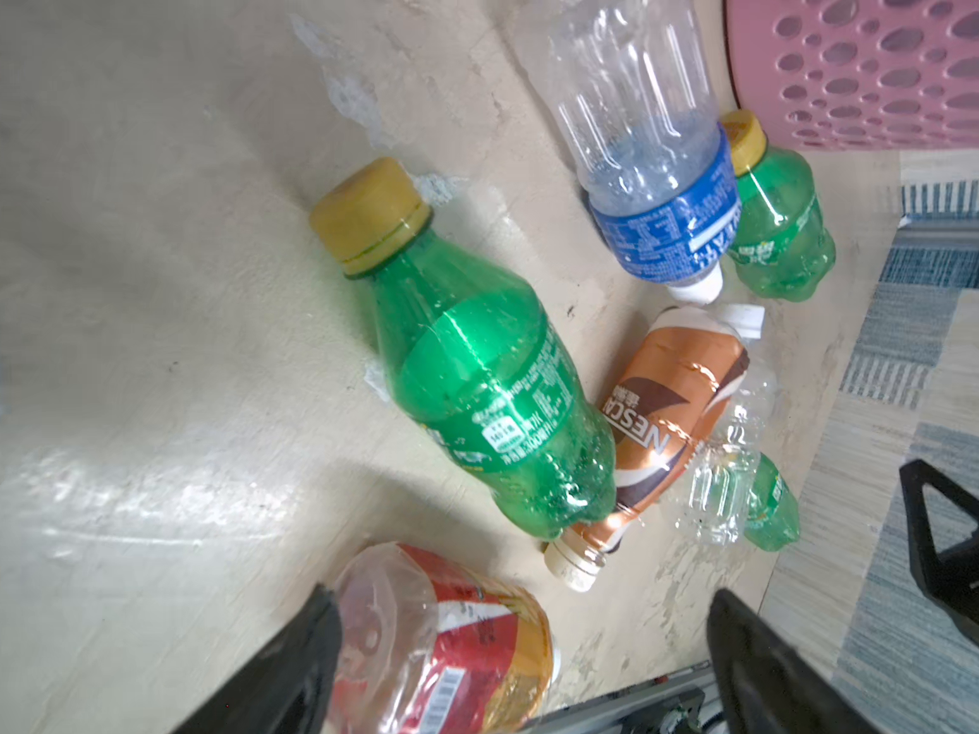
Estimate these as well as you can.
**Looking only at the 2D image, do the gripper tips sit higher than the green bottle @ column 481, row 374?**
no

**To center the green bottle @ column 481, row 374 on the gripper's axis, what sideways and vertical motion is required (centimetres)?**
1.1 cm to the left and 2.8 cm up

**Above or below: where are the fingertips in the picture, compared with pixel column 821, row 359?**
below

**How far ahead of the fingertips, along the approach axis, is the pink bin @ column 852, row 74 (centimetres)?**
20.8 cm

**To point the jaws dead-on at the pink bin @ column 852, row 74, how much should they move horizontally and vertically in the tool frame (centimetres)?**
18.2 cm to the right and 11.7 cm up

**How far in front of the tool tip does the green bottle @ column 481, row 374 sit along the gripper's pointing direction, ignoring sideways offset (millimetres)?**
52 mm

